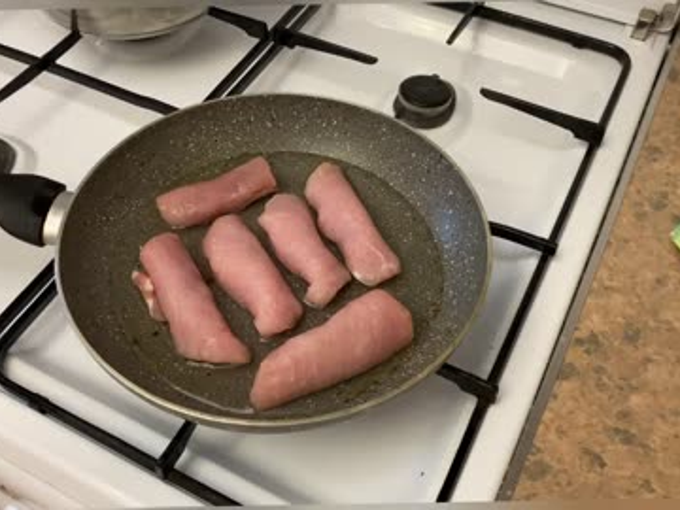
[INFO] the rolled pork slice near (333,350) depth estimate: 0.836 m
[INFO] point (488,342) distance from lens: 0.876 m
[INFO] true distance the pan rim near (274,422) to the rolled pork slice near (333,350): 0.067 m
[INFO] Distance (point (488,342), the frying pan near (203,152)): 0.262 m
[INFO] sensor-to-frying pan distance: 0.990 m
